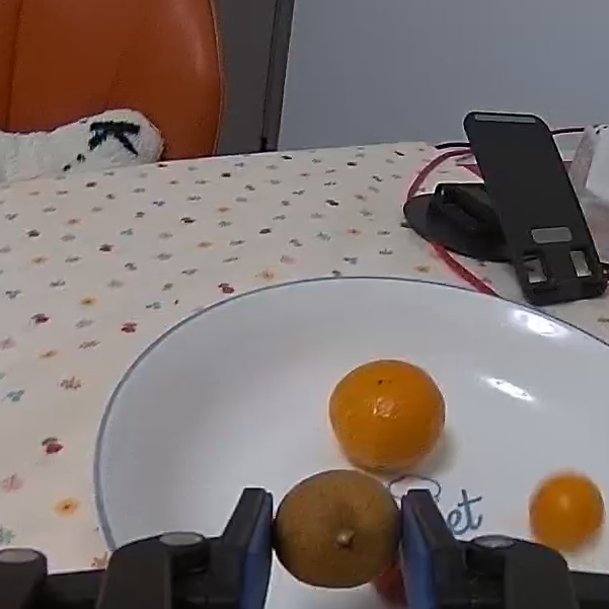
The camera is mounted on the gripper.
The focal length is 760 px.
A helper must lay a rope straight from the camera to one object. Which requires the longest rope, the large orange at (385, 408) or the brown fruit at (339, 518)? the large orange
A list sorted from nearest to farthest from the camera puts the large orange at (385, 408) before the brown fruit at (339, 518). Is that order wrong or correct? wrong
